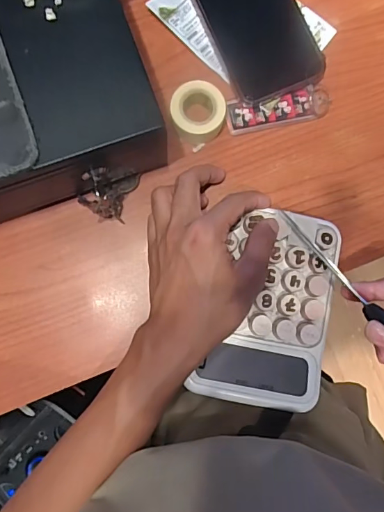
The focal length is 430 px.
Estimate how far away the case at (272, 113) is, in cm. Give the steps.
Edge pixels: (226, 119), (330, 99)
Actual size ≈ 9.2 cm
Size in pixels = √((330 - 226)² + (119 - 99)²) = 106 px
Distance = focal length · actual size / size in pixels = 430 · 9.2 / 106 = 37.3 cm
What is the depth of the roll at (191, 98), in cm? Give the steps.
Edge pixels: (197, 79), (197, 145)
Actual size ≈ 5.5 cm
Size in pixels = 145 - 79 = 66 px
Distance = focal length · actual size / size in pixels = 430 · 5.5 / 66 = 35.8 cm
